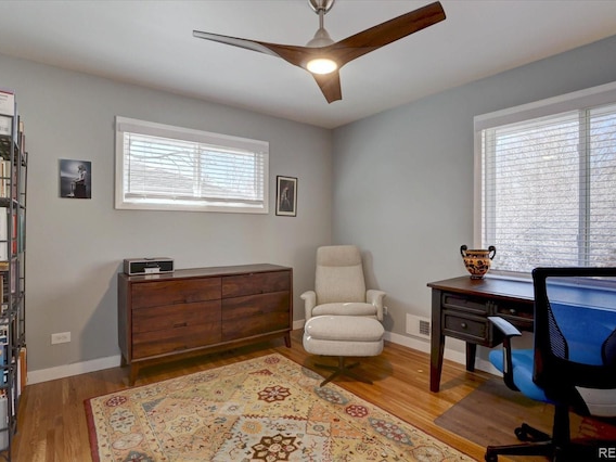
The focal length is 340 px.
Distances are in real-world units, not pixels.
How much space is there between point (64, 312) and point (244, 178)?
2038mm

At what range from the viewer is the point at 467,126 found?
9.93 ft

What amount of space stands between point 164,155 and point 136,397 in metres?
2.10

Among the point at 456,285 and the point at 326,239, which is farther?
the point at 326,239

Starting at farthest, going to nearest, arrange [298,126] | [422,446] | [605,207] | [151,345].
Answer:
[298,126], [151,345], [605,207], [422,446]

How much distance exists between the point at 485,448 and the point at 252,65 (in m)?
3.05

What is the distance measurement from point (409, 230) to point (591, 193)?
154cm

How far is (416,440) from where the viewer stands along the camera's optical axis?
1942 millimetres

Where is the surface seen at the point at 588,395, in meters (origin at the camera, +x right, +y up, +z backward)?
(1.25, -0.73, -1.46)

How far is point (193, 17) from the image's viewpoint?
2134 mm

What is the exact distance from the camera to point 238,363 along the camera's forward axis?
10.2 ft

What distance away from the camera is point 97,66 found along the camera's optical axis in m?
2.83

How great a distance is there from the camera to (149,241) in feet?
10.7

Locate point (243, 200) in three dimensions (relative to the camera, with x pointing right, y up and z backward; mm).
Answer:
(-710, 344, -3811)

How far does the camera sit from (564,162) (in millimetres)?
2491

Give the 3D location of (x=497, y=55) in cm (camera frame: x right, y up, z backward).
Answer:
(144, 133, -253)

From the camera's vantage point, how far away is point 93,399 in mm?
2494

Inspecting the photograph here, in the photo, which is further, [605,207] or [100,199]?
[100,199]

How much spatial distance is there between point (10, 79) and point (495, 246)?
4090 millimetres

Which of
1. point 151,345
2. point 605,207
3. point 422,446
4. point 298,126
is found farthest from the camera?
point 298,126

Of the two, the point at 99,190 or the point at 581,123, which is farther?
the point at 99,190

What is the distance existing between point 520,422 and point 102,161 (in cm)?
375

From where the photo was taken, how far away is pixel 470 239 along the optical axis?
3012mm
